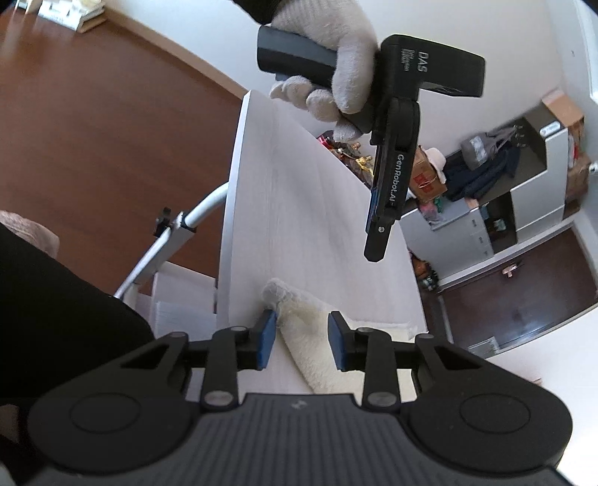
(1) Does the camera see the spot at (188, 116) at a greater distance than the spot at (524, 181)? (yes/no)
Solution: No.
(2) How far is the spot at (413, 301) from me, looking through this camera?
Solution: About 0.41 m.
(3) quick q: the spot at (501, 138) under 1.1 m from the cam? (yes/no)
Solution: No.
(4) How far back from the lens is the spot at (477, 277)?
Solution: About 3.05 m.
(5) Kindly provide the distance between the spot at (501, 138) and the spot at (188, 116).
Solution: About 2.32 m.
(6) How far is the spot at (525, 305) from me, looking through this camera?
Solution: About 2.45 m.
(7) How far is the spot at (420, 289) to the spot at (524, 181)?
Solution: About 1.60 m.
